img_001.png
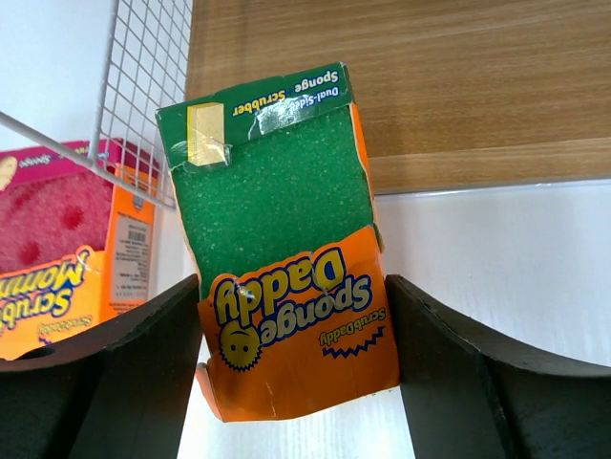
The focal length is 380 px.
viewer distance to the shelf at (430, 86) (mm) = 221
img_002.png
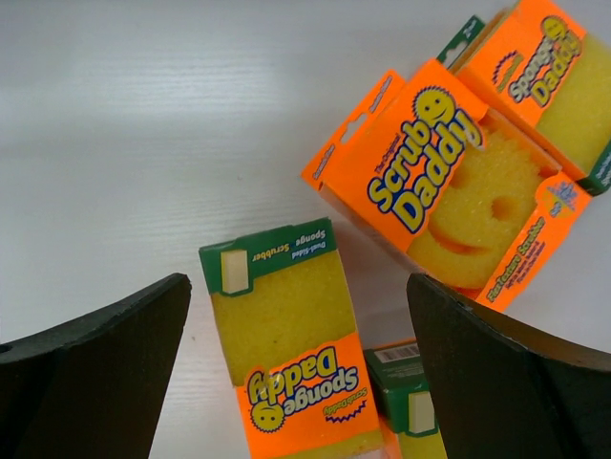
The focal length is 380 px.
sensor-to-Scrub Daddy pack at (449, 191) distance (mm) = 226
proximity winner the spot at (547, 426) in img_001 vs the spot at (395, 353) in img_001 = spot at (547, 426) in img_001
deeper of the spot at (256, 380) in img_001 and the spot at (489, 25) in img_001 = spot at (489, 25) in img_001
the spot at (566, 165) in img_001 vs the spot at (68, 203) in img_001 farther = spot at (68, 203) in img_001
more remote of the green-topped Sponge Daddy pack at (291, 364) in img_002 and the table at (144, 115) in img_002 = table
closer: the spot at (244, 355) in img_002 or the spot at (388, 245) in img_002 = spot at (244, 355) in img_002
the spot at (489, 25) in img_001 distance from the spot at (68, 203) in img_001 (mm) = 277
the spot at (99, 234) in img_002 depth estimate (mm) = 254
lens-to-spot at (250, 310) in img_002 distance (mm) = 190
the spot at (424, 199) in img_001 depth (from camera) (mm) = 220
